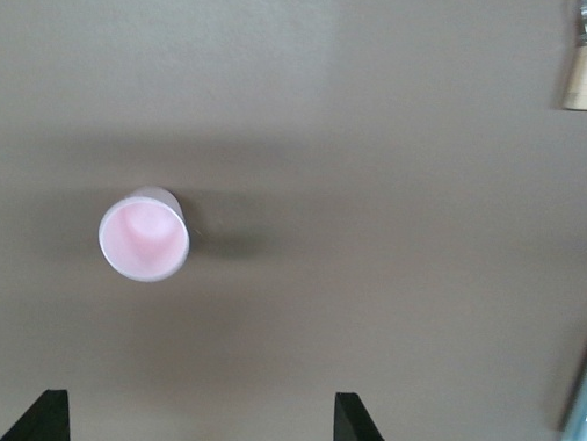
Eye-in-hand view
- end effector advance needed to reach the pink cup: 30 centimeters
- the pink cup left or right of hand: left
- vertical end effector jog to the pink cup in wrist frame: up: 3 centimeters
